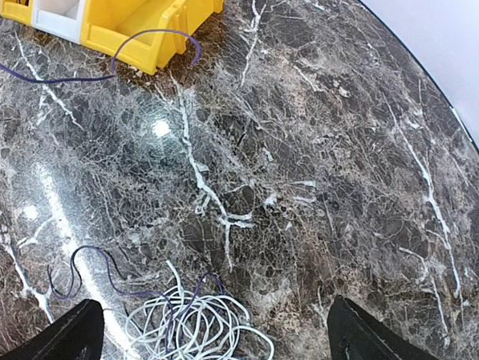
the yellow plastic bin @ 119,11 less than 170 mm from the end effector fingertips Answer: No
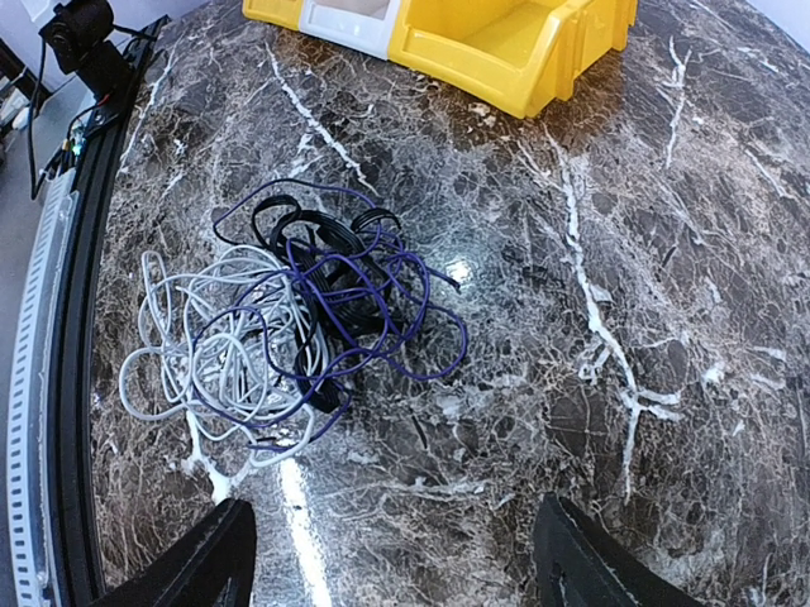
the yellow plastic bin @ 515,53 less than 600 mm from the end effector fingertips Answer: Yes
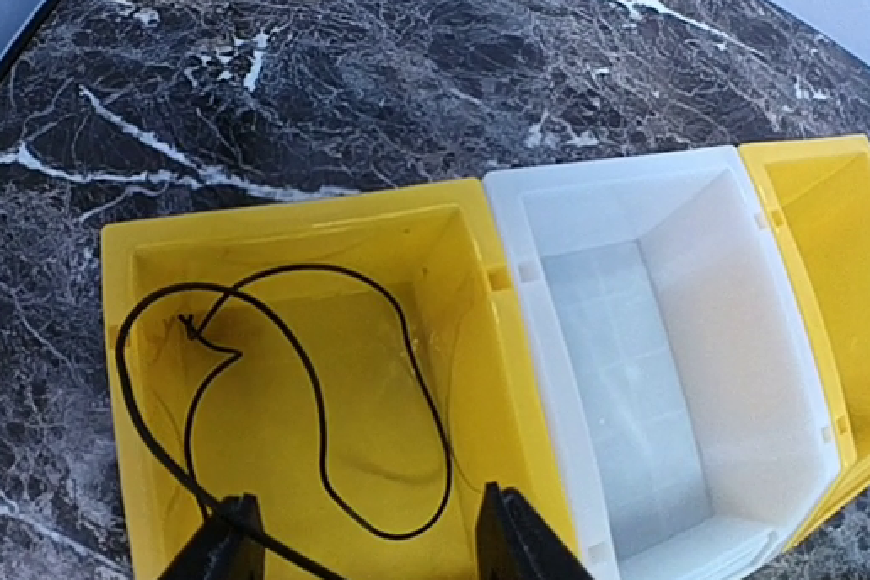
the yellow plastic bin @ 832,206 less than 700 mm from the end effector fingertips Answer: Yes
